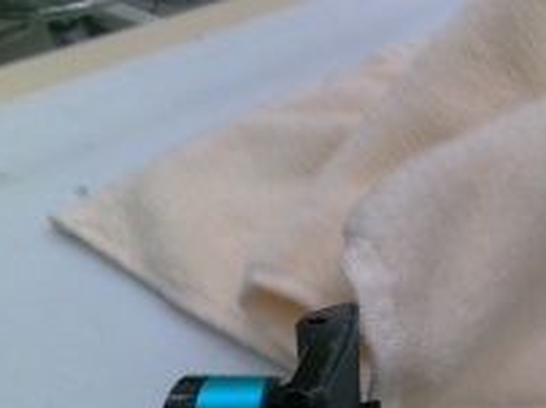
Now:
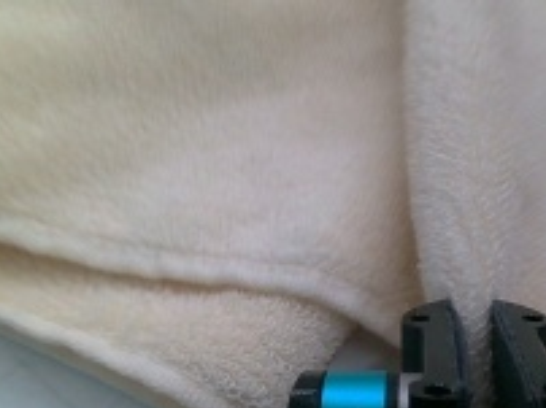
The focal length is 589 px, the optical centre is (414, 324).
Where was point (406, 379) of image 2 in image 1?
on the gripper
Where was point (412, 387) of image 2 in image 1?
on the gripper
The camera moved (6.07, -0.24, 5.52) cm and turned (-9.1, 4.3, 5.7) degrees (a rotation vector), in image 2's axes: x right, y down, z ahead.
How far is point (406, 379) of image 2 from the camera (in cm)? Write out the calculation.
Same point in image 1: it moves with the camera, so can't triangulate
Depth by eye ~ 8.7 cm
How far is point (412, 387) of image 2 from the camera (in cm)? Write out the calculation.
Same point in image 1: it moves with the camera, so can't triangulate
Depth by eye ~ 8.1 cm
